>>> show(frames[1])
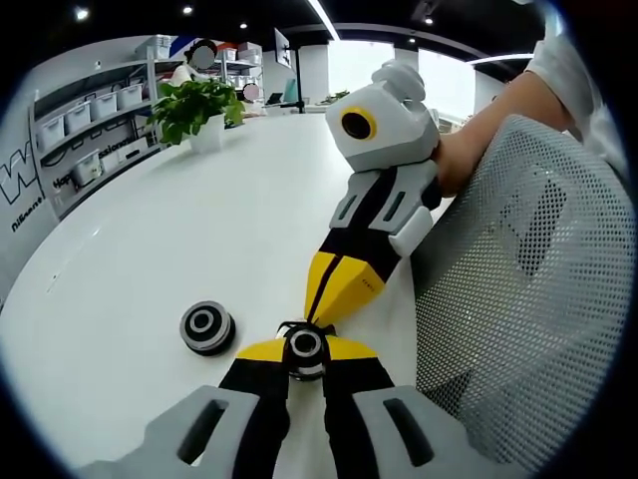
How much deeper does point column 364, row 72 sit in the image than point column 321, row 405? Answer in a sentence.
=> From the camera, point column 364, row 72 is more distant than point column 321, row 405 by 352.0 centimetres.
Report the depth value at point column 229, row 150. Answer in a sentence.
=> Point column 229, row 150 is at a depth of 60.2 centimetres.
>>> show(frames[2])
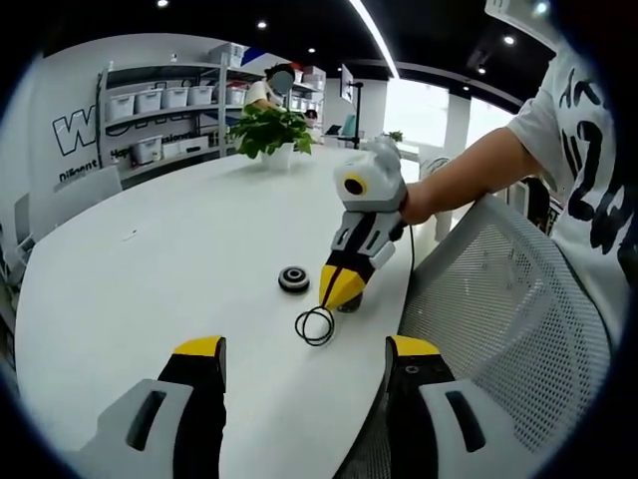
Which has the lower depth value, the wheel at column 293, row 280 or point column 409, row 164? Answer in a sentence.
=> Of the wheel at column 293, row 280 and point column 409, row 164, the one in front from the camera's view is the wheel at column 293, row 280.
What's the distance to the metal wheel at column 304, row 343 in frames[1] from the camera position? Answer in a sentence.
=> The camera sees the metal wheel at column 304, row 343 in frames[1] at a depth of 12.6 centimetres.
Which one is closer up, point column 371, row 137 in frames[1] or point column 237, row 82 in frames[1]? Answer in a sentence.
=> Of point column 371, row 137 in frames[1] and point column 237, row 82 in frames[1], nearest the camera position is point column 371, row 137 in frames[1].
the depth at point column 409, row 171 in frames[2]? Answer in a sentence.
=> Point column 409, row 171 in frames[2] sits 112.4 centimetres from the camera.
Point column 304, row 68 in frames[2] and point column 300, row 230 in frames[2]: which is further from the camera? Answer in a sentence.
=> In terms of distance to the camera, between point column 304, row 68 in frames[2] and point column 300, row 230 in frames[2] the larger belongs to point column 304, row 68 in frames[2].
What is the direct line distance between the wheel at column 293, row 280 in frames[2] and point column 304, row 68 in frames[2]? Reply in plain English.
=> Straight-line distance, the wheel at column 293, row 280 in frames[2] to point column 304, row 68 in frames[2]: 483.1 centimetres.
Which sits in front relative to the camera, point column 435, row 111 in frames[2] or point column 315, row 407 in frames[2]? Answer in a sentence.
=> Of point column 435, row 111 in frames[2] and point column 315, row 407 in frames[2], the shallower in depth is point column 315, row 407 in frames[2].
